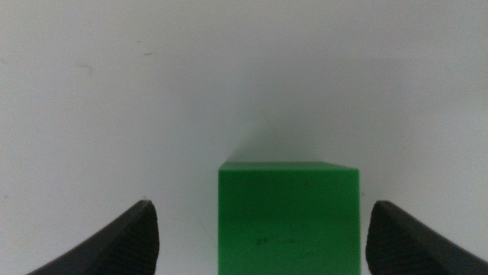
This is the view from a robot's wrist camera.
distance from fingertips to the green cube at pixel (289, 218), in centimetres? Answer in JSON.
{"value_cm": 1.0}
